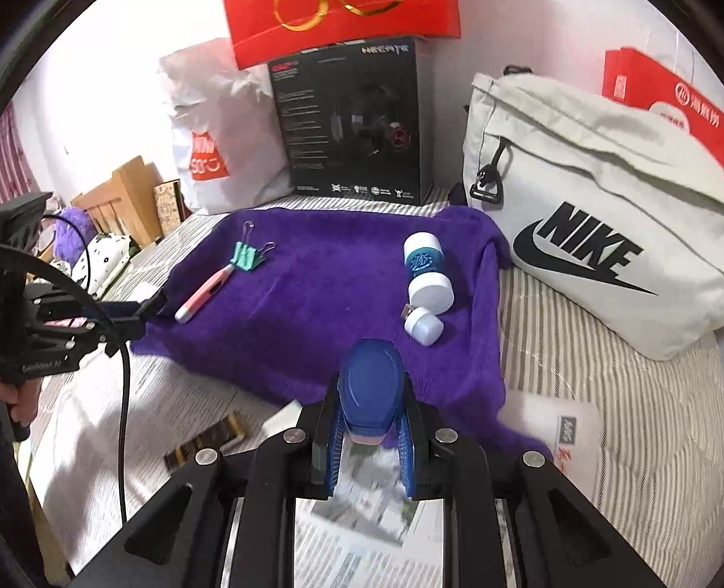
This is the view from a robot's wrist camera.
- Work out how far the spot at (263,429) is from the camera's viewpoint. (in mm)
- Maybe 183 mm.
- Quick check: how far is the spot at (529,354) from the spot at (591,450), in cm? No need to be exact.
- Close to 10 cm.
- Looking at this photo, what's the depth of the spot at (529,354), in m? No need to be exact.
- Close to 0.20 m.
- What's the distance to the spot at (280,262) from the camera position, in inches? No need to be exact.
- 12 in, roughly.
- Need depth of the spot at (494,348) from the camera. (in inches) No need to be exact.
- Looks like 7 in.
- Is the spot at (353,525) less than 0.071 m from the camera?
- no
